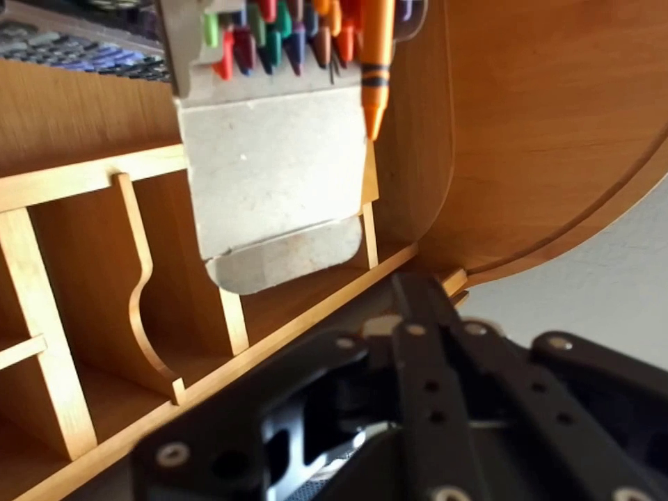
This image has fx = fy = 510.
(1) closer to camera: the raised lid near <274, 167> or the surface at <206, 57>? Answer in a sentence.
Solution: Between the raised lid near <274, 167> and the surface at <206, 57>, the one more in the foreground is the surface at <206, 57>.
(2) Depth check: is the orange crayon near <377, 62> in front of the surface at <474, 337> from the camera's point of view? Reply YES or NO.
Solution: NO
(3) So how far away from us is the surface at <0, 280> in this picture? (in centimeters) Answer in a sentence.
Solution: The surface at <0, 280> appears at a camera distance of 28.3 centimeters.
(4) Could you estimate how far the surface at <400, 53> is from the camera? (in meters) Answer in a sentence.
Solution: Seen from the camera, the surface at <400, 53> lies at a depth of 0.564 meters.
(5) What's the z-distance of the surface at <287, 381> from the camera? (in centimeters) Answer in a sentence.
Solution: In camera coordinates, the surface at <287, 381> has a depth of 10.5 centimeters.
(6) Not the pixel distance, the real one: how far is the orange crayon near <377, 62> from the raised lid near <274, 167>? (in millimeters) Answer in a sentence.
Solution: A string stretched from the orange crayon near <377, 62> to the raised lid near <274, 167> would measure 57 millimeters.
